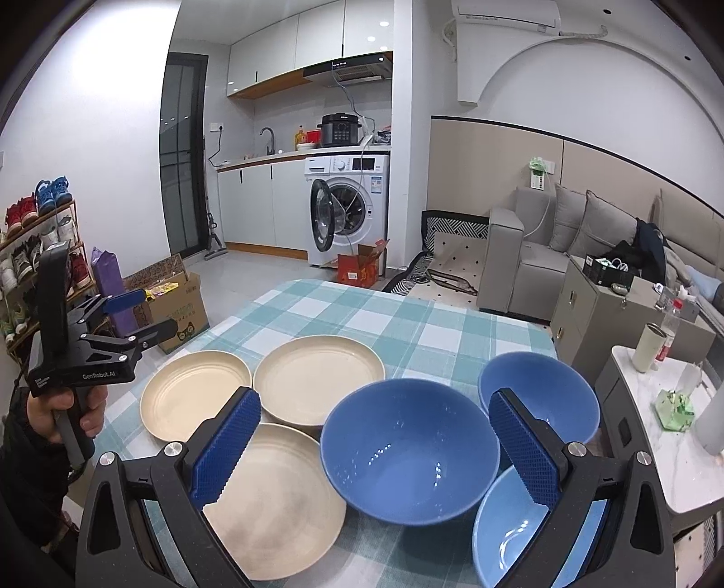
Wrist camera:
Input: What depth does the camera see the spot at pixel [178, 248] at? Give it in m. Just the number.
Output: 2.08
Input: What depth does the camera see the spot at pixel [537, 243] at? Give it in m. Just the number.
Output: 1.69
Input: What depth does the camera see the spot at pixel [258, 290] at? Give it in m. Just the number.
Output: 1.74
